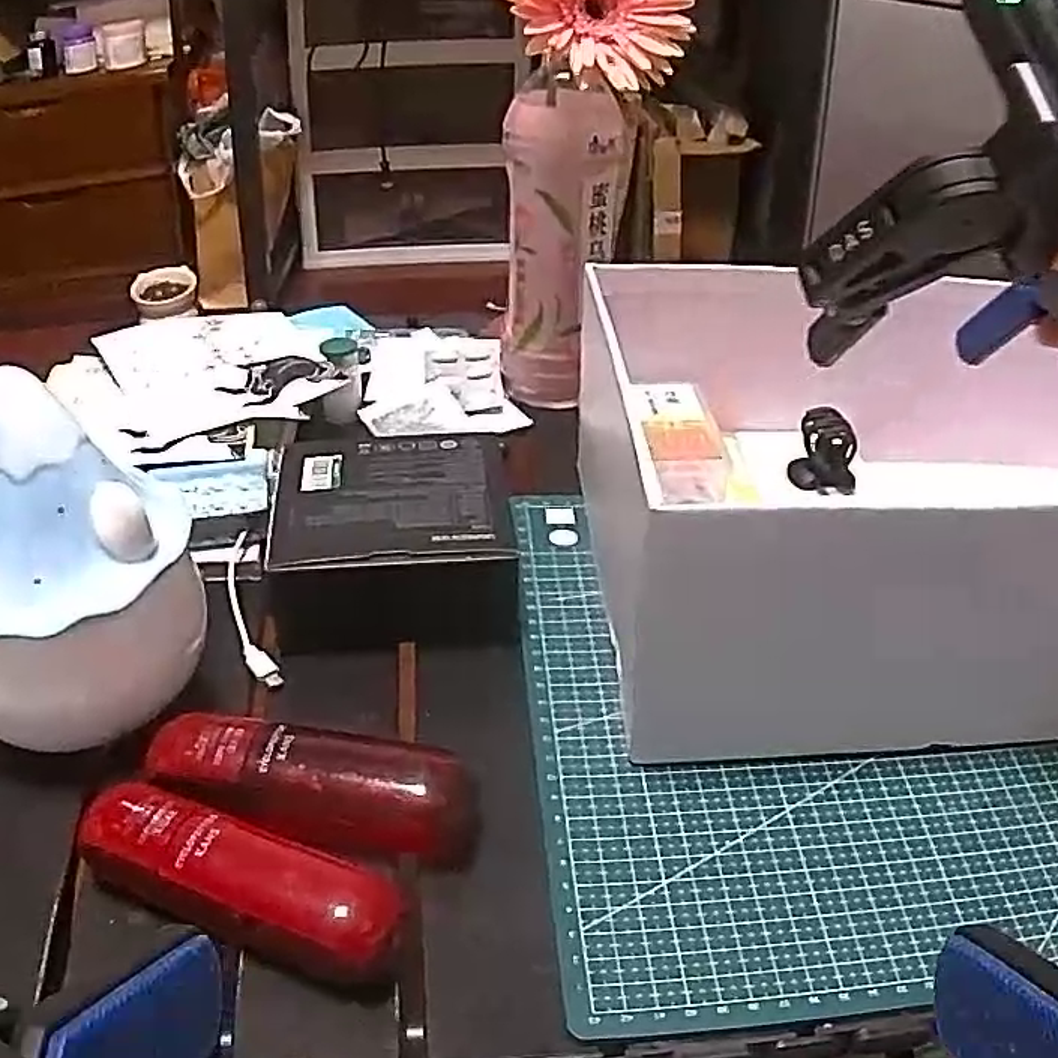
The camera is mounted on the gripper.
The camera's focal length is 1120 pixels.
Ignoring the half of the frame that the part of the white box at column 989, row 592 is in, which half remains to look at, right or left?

left

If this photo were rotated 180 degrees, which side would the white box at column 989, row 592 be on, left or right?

left

